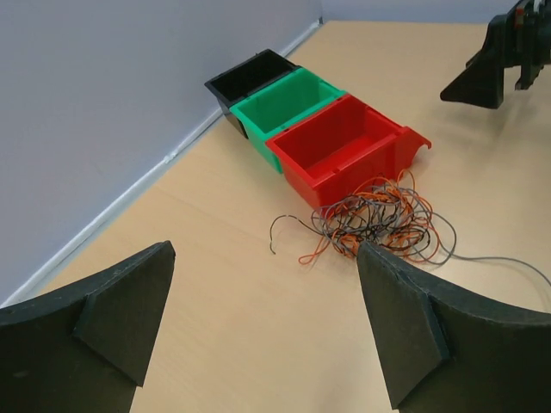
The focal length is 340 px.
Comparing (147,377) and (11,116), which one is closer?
(147,377)

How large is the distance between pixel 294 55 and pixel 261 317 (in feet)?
2.007

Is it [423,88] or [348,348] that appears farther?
[423,88]

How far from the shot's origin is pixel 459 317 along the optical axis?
0.225 ft

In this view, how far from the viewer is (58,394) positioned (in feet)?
0.241

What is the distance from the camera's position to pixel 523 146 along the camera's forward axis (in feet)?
1.419

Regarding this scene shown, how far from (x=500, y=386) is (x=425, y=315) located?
0.080 ft

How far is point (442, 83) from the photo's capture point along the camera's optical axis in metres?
0.559

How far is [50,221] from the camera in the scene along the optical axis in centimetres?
51.5

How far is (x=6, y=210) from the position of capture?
1.526 ft

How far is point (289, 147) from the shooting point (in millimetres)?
471

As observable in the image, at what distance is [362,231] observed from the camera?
39.3cm

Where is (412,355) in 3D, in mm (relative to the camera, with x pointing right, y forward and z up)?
(37, 92, -40)

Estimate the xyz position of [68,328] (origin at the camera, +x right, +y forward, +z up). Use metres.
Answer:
(-0.048, 0.076, -0.027)

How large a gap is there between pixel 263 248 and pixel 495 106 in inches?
13.37

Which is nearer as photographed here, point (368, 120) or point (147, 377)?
point (147, 377)

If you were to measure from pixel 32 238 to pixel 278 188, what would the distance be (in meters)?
0.380

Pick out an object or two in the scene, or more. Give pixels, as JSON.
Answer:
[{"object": "cables", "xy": [379, 218]}]
